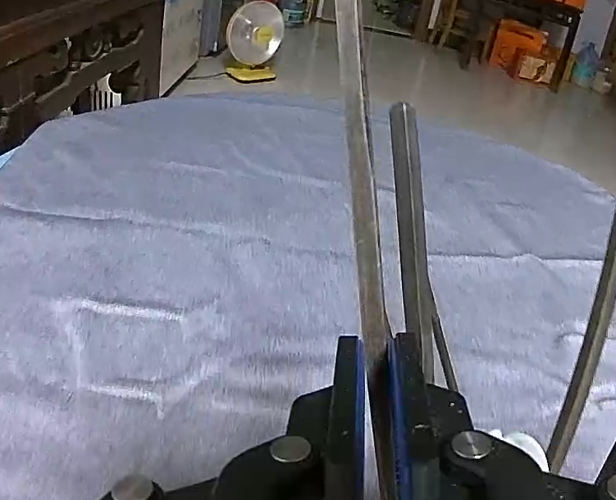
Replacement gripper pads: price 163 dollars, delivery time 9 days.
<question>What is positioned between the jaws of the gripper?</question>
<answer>A long, thin metal bar</answer>
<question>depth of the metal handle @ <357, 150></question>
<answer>13.5 cm</answer>
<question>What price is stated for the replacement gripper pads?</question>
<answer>The stated price is 163 dollars.</answer>
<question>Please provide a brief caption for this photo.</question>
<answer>Robot gripper above a cloth-covered surface</answer>
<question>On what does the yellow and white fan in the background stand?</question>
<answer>The floor</answer>
